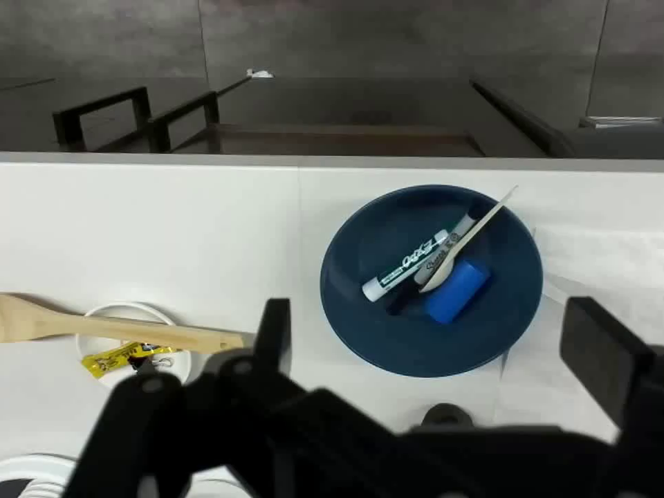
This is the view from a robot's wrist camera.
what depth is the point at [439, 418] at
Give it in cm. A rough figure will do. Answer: The point at [439, 418] sits about 52 cm away.
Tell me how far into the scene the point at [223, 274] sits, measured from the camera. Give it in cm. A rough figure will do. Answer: About 49 cm from the camera.
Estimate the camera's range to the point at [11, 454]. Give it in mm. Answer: The point at [11, 454] sits about 634 mm away.
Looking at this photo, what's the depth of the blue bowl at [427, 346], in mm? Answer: Roughly 462 mm from the viewpoint.
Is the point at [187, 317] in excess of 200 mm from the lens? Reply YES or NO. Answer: YES.
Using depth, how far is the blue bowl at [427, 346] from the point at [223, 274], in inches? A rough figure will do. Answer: Straight line: 8 in.
